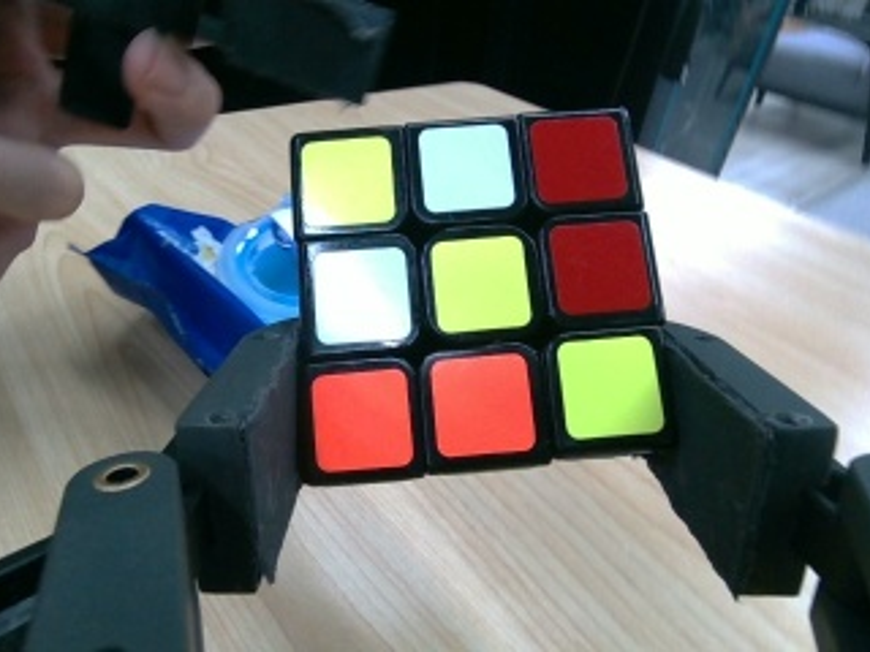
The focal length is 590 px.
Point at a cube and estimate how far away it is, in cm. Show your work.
Location: (479, 292)
Opposite edges: (302, 310), (657, 278)
Size in pixels = sqrt((657 - 302)^2 + (310 - 278)^2) = 356 px
Real size ≈ 5.9 cm
Depth = focal length * real size / size in pixels = 590 * 5.9 / 356 = 9.8 cm
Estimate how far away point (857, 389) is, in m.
0.29
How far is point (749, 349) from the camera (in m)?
0.31
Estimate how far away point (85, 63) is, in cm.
15.5
